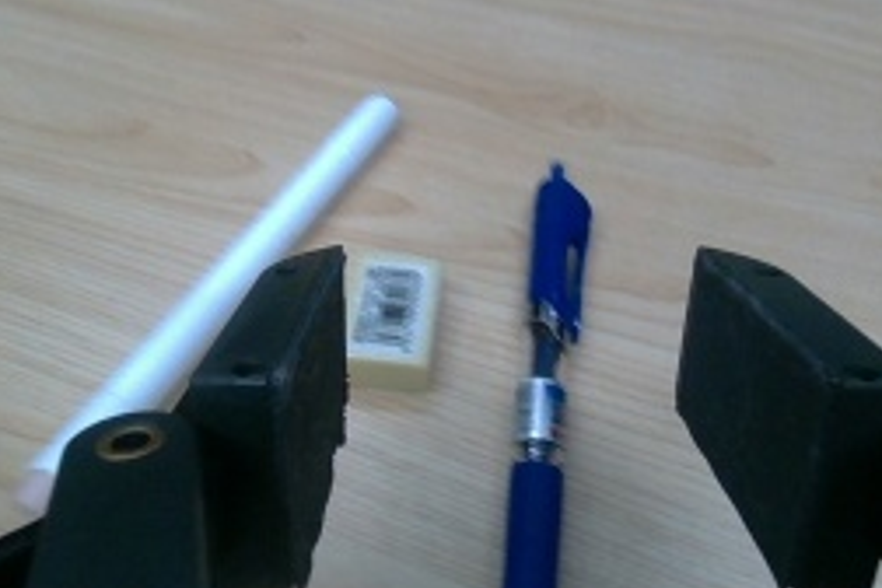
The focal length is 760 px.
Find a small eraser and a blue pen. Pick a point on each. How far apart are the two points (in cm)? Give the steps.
Small eraser: pixel (393, 316), depth ≈ 18.1 cm
Blue pen: pixel (540, 414), depth ≈ 16.8 cm
Gap in the image plane ≈ 3.9 cm
Depth gap = 18.1 - 16.8 = 1.3 cm
Distance = sqrt(gap in the image plane^2 + depth gap^2) = sqrt(3.9^2 + 1.3^2) = 4.1 cm
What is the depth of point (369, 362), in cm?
17.5
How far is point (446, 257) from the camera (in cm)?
20.9
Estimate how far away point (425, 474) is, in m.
0.170
